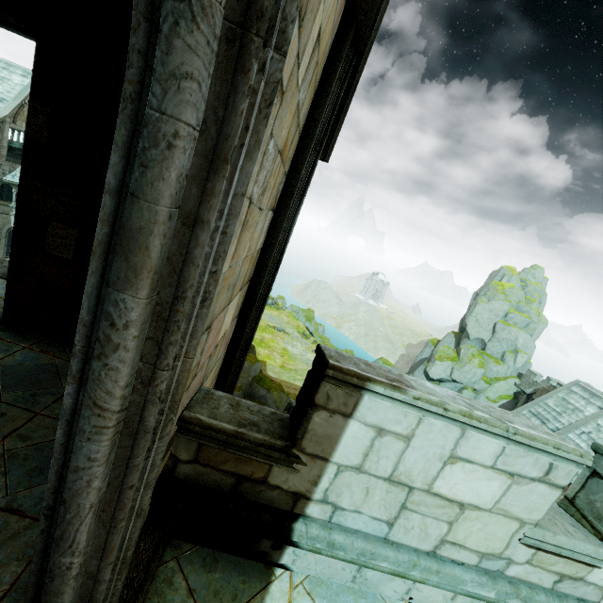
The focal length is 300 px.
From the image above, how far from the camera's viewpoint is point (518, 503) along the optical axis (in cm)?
246

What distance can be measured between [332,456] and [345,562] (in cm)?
114

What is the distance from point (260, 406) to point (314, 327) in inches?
2011

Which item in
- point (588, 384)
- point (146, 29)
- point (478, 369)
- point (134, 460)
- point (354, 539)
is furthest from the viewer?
point (478, 369)

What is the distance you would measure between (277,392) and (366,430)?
2394 cm

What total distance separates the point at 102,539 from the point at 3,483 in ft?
5.44

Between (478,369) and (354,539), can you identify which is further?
(478,369)

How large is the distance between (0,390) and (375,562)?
414 cm

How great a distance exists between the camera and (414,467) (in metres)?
2.37

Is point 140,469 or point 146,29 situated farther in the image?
point 140,469

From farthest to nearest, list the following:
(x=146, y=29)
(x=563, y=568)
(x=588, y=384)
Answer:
(x=588, y=384)
(x=563, y=568)
(x=146, y=29)

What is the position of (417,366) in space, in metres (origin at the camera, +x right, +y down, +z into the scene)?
(17.79, 9.87, 46.09)

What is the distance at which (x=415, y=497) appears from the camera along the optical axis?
245 centimetres

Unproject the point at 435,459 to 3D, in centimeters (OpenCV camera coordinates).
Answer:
(105, 123, 235)

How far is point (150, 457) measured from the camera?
157 cm

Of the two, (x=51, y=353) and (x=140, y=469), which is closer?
(x=140, y=469)

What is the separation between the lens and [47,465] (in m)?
2.75

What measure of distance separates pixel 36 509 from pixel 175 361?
2.29 m

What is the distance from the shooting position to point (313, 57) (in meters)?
2.35

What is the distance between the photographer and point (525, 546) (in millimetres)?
2598

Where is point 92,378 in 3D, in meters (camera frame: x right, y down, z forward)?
(-0.86, 0.32, 1.24)

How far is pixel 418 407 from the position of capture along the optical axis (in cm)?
223

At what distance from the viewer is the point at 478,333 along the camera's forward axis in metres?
38.1
